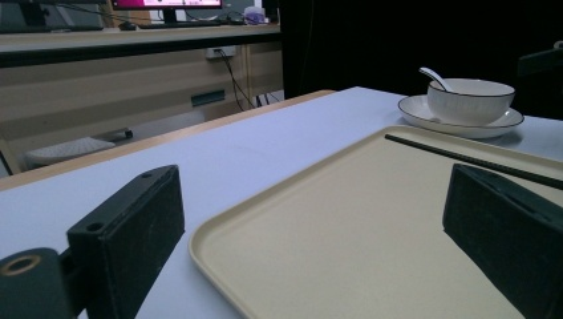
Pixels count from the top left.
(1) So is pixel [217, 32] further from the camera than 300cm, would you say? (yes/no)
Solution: No
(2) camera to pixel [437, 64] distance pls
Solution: 87.8cm
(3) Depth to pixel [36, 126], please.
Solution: 113.9cm
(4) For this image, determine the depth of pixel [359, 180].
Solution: 33.1cm
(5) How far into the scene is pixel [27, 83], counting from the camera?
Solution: 107.7cm
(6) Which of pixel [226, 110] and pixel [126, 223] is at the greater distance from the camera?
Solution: Pixel [226, 110]
